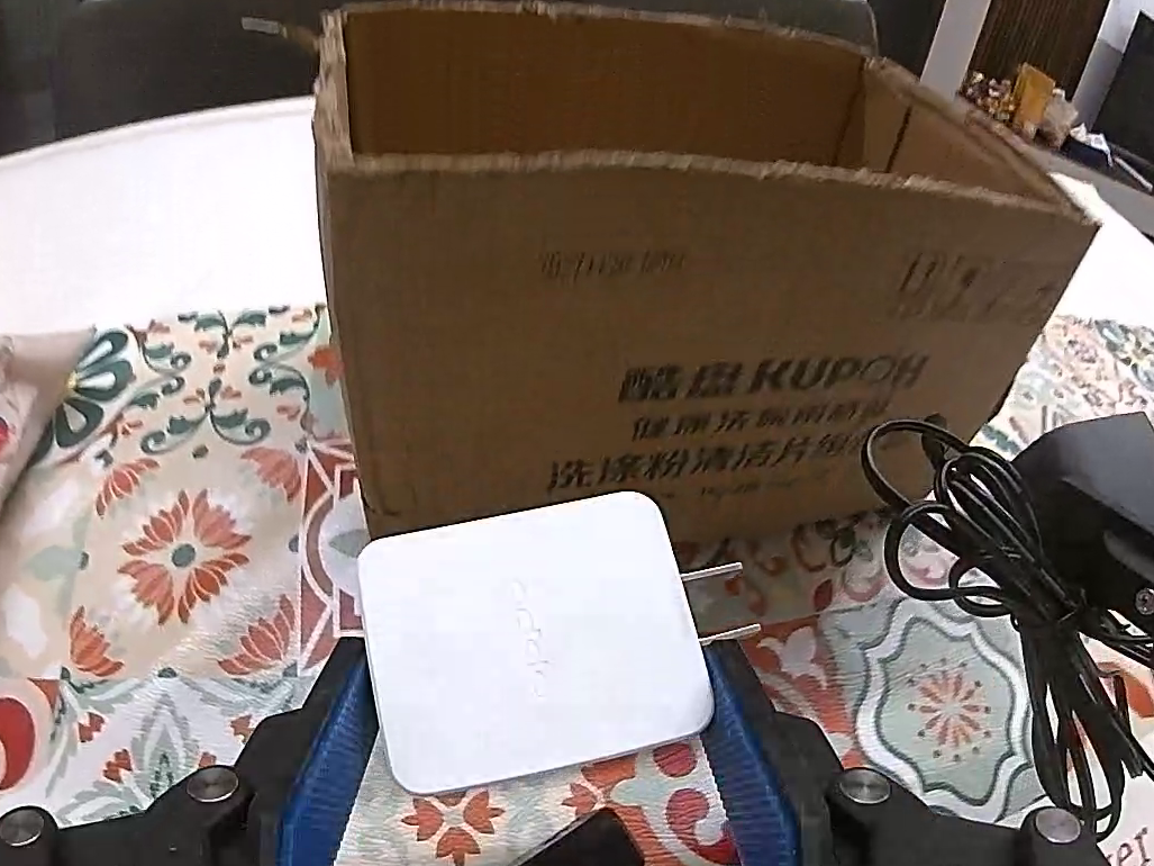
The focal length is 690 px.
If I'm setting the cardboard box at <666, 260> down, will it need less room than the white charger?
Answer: no
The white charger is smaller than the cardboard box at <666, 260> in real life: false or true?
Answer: true
